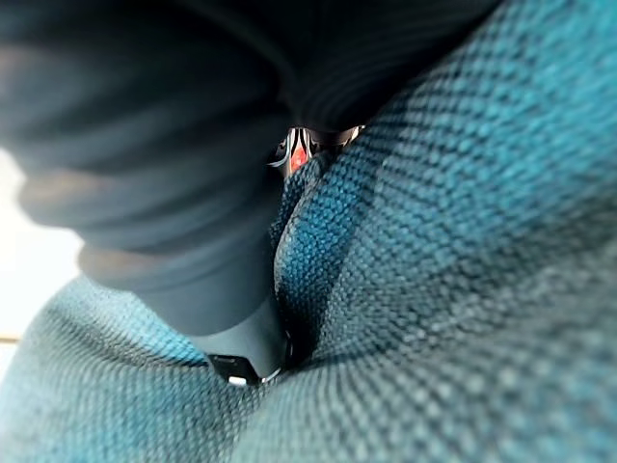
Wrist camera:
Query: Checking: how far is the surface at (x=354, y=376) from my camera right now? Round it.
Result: The surface at (x=354, y=376) is at a depth of 6 cm.
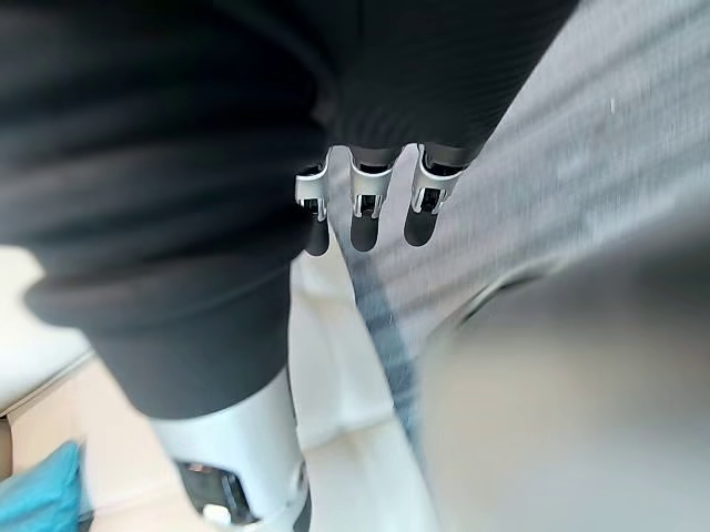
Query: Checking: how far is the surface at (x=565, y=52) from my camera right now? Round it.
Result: The surface at (x=565, y=52) is at a depth of 56 cm.
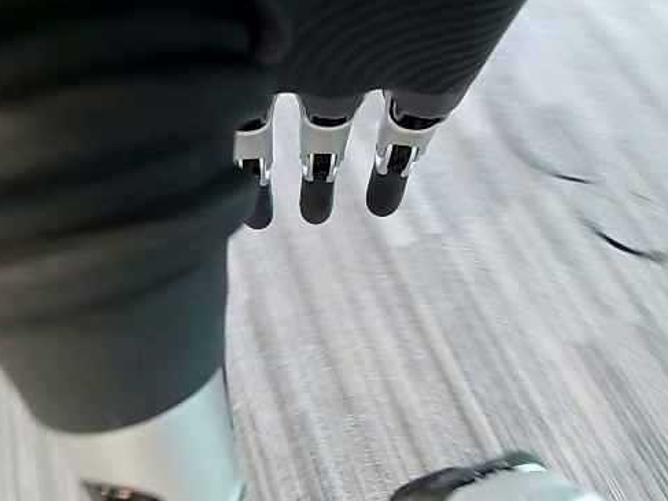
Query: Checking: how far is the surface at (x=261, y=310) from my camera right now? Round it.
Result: The surface at (x=261, y=310) is at a depth of 64 cm.
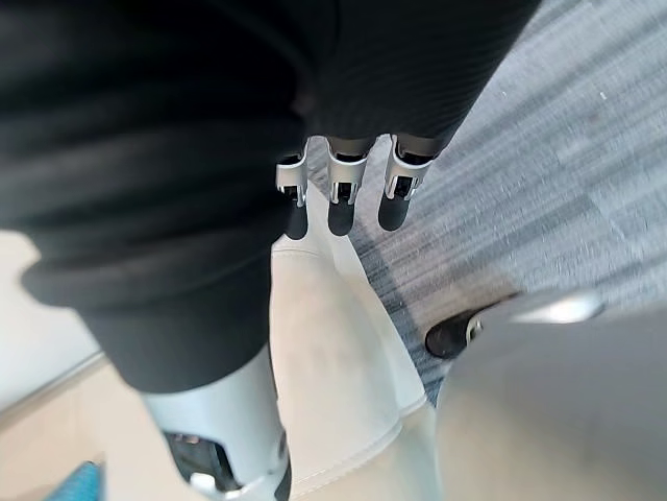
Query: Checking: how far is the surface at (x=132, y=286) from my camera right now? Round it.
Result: The surface at (x=132, y=286) is at a depth of 5 cm.
